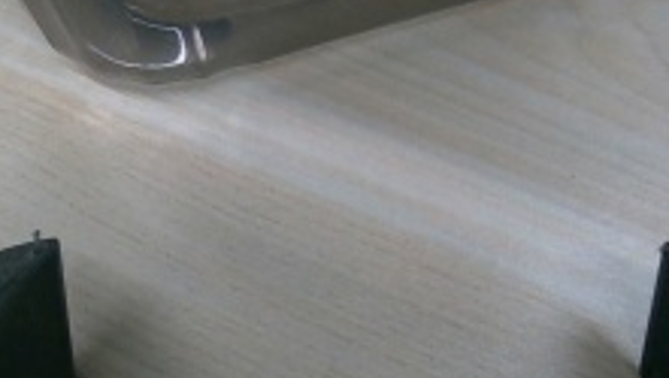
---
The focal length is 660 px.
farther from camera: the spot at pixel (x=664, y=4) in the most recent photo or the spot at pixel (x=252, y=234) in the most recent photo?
the spot at pixel (x=664, y=4) in the most recent photo
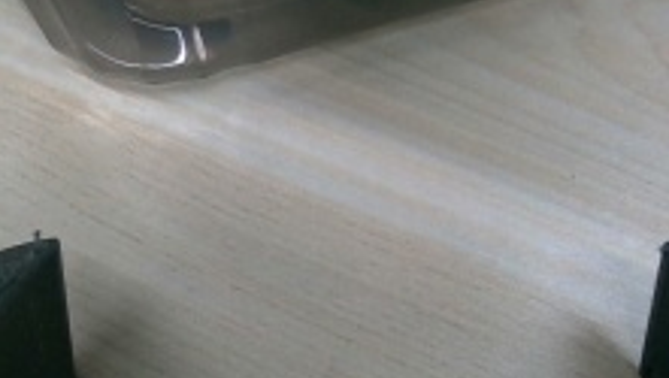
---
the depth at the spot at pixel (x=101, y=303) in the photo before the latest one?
101 mm
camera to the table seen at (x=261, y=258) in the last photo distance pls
107 mm
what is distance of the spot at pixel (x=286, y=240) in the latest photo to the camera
109 mm
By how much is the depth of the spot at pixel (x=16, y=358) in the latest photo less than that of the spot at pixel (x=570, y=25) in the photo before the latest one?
72 mm
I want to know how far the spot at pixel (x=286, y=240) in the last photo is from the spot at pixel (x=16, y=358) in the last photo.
51 mm
